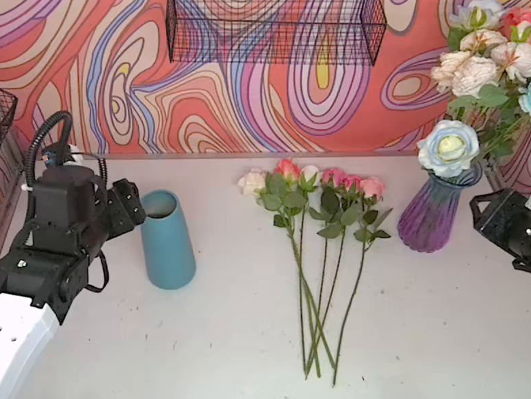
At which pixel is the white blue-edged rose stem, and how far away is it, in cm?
(451, 147), 72.2 cm
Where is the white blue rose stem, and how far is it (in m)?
(482, 14), 0.825 m
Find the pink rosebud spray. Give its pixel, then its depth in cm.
(526, 24), 77.3 cm
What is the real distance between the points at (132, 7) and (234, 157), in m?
0.437
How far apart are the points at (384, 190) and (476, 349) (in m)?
0.382
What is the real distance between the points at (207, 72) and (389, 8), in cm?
40.2
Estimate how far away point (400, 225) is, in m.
1.077
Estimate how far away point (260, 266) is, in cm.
102.6
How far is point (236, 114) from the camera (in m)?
1.198
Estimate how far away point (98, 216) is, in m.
0.647
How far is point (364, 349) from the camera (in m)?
0.921
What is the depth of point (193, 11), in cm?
100.0
